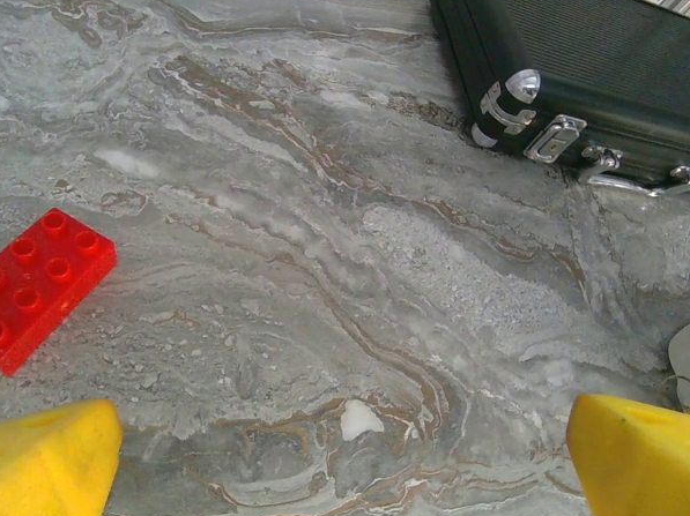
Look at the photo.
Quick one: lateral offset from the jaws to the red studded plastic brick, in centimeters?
Probably 12.2 centimeters to the left.
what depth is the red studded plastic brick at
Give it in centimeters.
17.6 centimeters, roughly.
